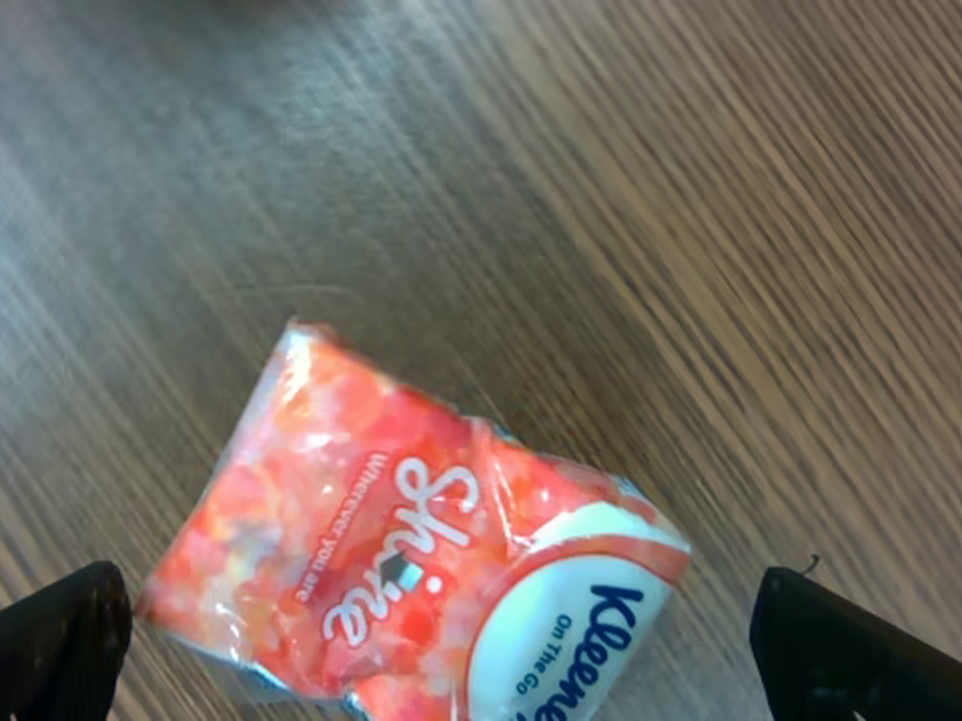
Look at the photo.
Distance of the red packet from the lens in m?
roughly 0.090 m

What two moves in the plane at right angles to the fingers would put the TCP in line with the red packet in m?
left 0.002 m / up 0.007 m

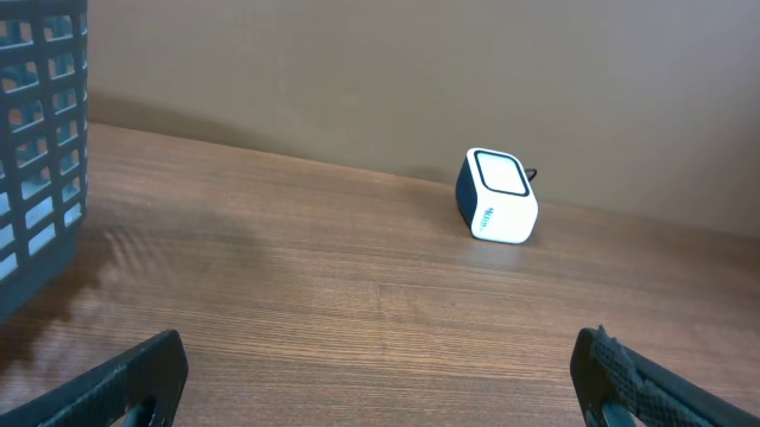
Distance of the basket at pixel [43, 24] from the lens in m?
roughly 0.218 m

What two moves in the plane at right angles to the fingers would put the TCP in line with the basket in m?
left 0.193 m / up 0.074 m

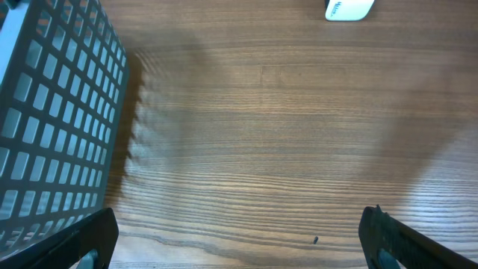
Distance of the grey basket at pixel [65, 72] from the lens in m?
roughly 0.284 m

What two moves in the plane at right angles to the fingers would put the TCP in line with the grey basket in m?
left 0.206 m / up 0.014 m

